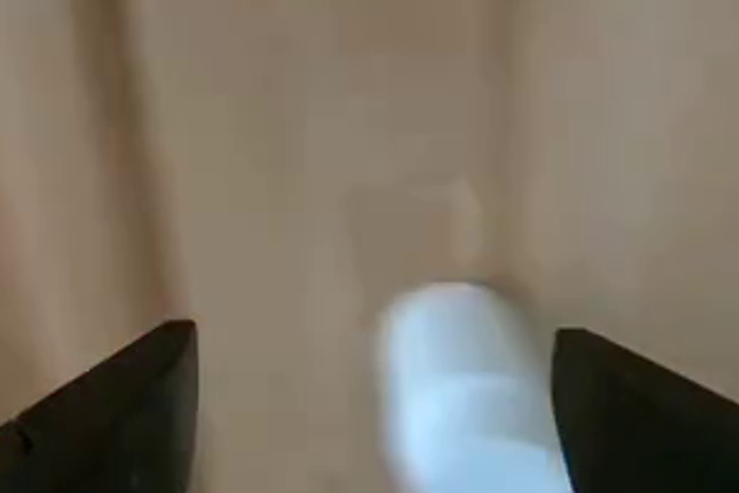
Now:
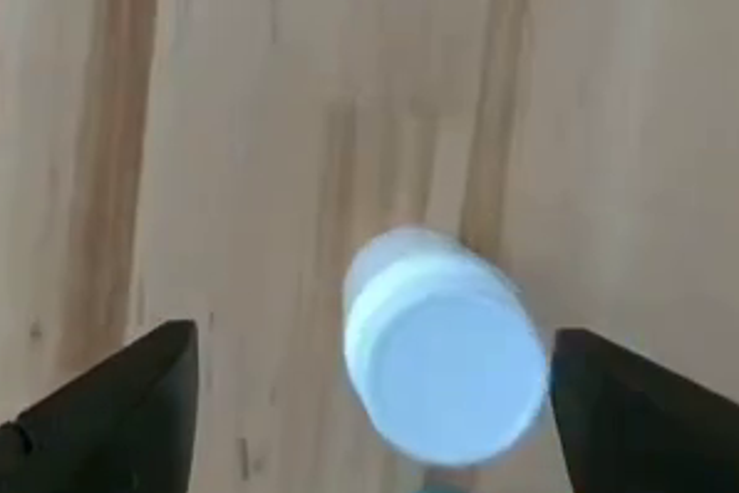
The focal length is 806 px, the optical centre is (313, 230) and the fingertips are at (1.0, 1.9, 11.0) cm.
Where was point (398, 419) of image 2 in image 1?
out of view
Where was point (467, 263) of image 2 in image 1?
[491, 345]
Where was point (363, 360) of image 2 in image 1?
[423, 459]
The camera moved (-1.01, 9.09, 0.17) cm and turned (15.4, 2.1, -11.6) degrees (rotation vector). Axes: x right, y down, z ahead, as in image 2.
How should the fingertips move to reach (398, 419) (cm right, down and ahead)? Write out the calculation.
In image 1: out of view, so can't triangulate
Depth by eye ~ 18.1 cm
Right of the camera = (x - centre x) * depth / focal length = (398 - 313) * 18.1 / 806 = 1.9 cm
Down from the camera = (y - centre y) * depth / focal length = (419 - 230) * 18.1 / 806 = 4.2 cm
From the fingertips = (right, down, depth) - fingertips = (1.9, 4.2, 18.1) - (1.0, 1.9, 11.0) = (0.9, 2.3, 7.1) cm
If I closed now, would that point be between the fingertips? no
